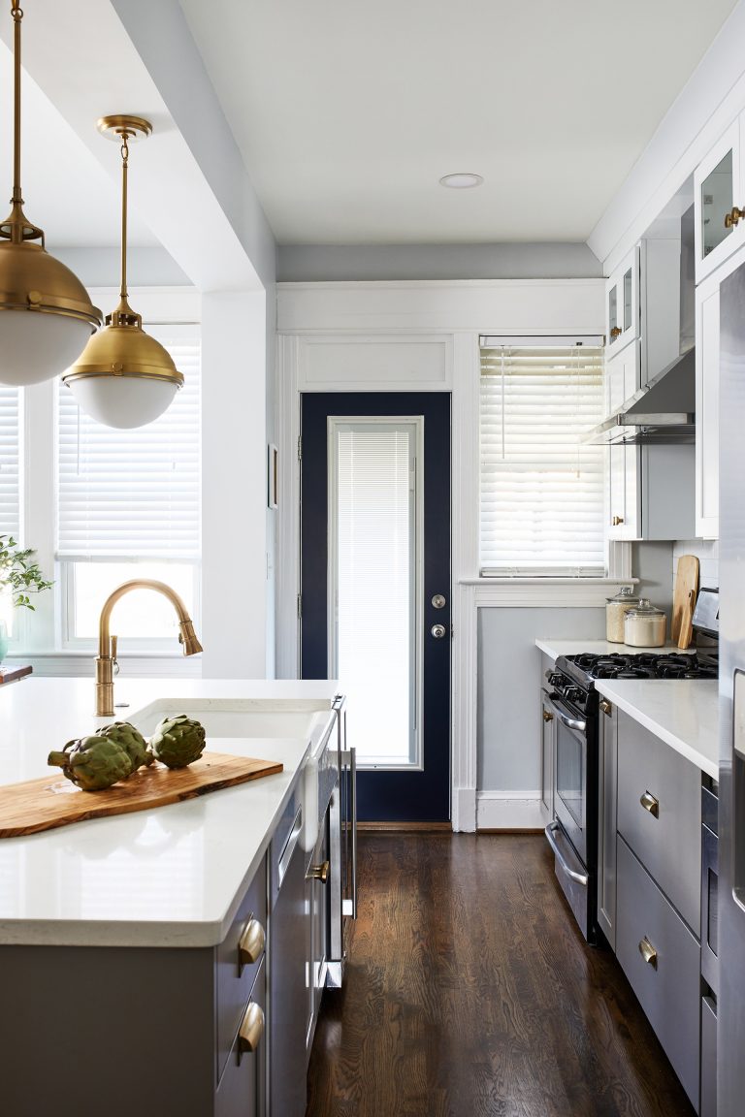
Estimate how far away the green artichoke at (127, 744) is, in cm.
150.2
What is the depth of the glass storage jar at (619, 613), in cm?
383.0
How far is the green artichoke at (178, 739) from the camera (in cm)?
157.8
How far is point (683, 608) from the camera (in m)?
3.662
